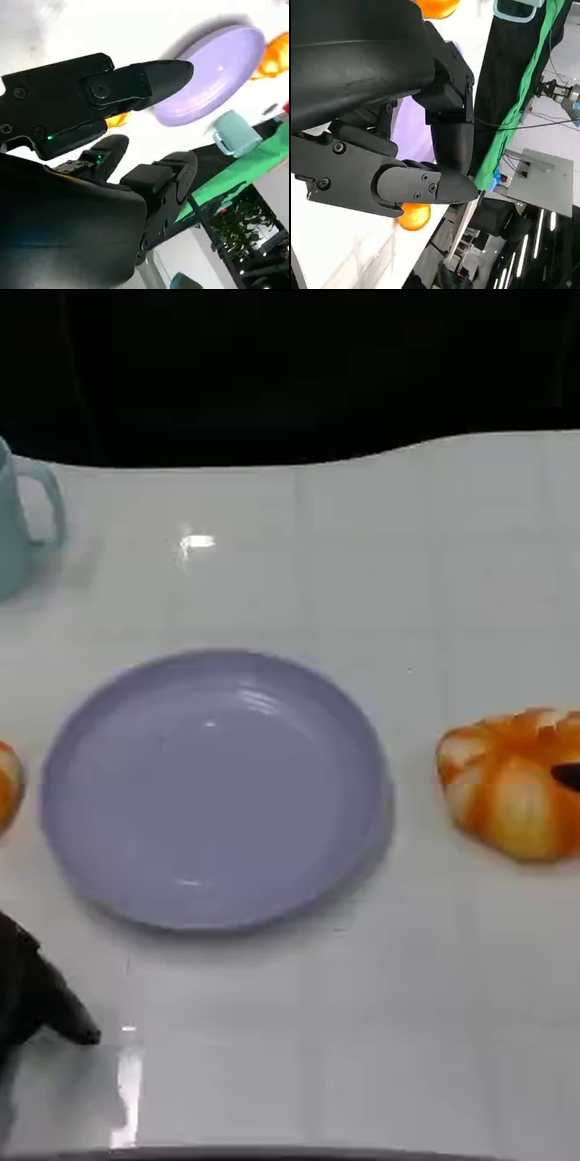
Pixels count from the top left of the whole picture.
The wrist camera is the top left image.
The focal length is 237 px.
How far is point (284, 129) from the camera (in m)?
1.059
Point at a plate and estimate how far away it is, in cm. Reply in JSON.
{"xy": [222, 72], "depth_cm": 38.9}
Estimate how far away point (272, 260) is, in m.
4.241
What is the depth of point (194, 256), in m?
2.028
